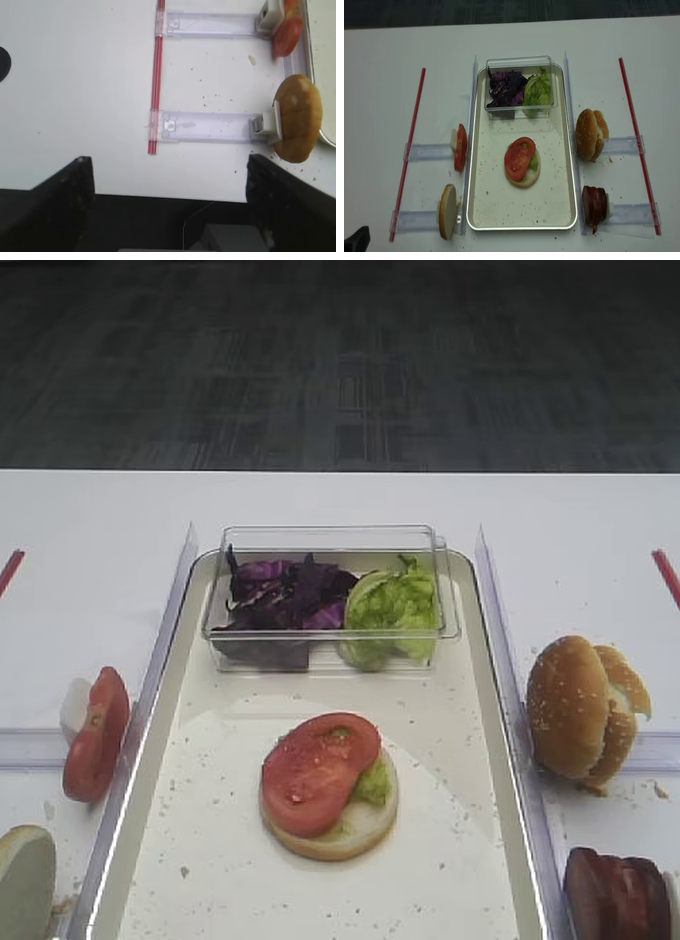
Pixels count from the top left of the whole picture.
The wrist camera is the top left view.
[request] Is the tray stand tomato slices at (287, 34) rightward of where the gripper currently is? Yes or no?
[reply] yes
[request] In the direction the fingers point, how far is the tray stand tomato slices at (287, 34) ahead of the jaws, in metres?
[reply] 0.199
